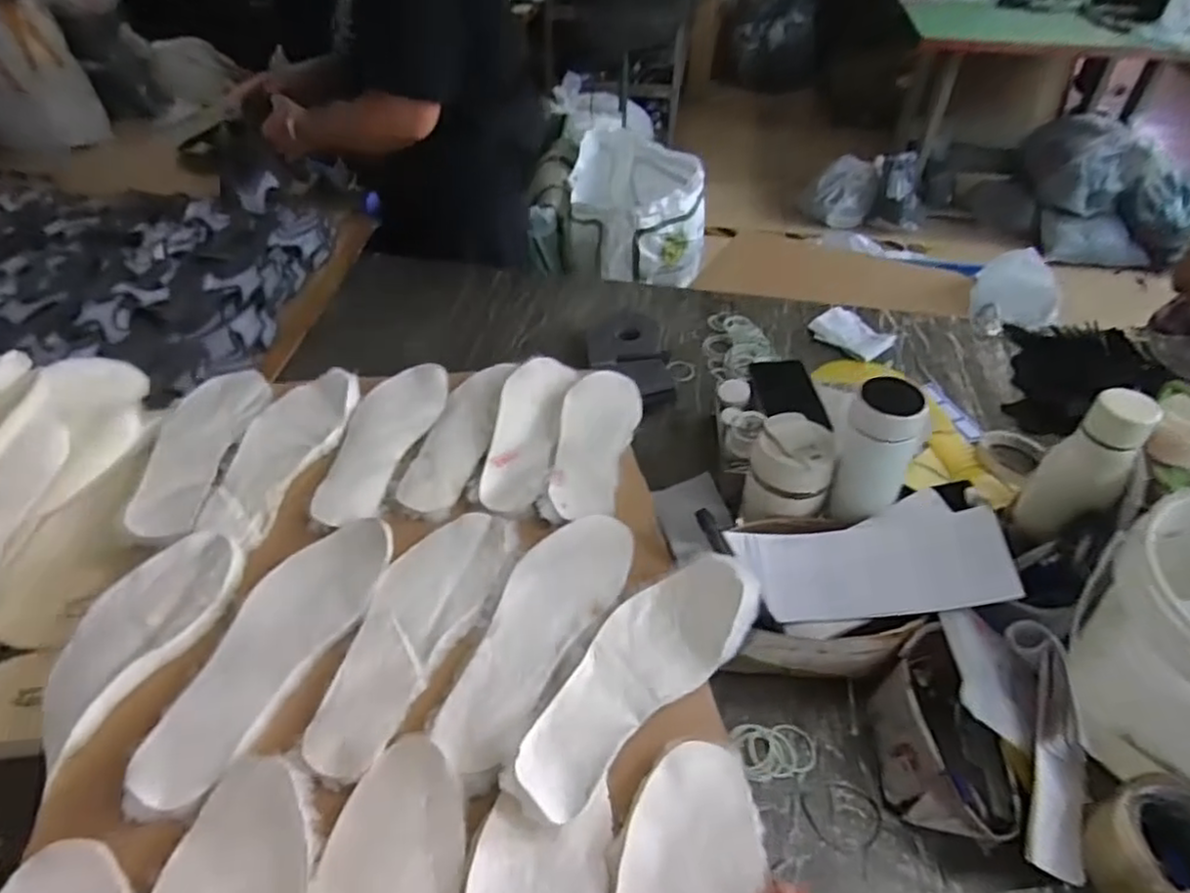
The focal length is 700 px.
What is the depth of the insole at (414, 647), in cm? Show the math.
Endpoints: (491, 515), (308, 767)
Actual size ≈ 27.3 cm
Size in the image = √((491 - 308)² + (767 - 515)²) = 311 px
Distance from the camera = focal length × actual size / size in the image = 700 × 27.3 / 311 = 61.4 cm
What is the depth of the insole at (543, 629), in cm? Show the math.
Endpoints: (611, 516), (448, 757)
Actual size ≈ 26.0 cm
Size in the image = √((611 - 448)² + (757 - 516)²) = 291 px
Distance from the camera = focal length × actual size / size in the image = 700 × 26.0 / 291 = 62.5 cm
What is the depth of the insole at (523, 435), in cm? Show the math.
Endpoints: (548, 357), (500, 513)
Actual size ≈ 19.3 cm
Size in the image = √((548 - 500)² + (513 - 357)²) = 163 px
Distance from the camera = focal length × actual size / size in the image = 700 × 19.3 / 163 = 82.9 cm
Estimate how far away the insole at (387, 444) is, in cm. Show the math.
Endpoints: (429, 364), (326, 526)
Actual size ≈ 22.2 cm
Size in the image = √((429 - 326)² + (526 - 364)²) = 192 px
Distance from the camera = focal length × actual size / size in the image = 700 × 22.2 / 192 = 80.9 cm
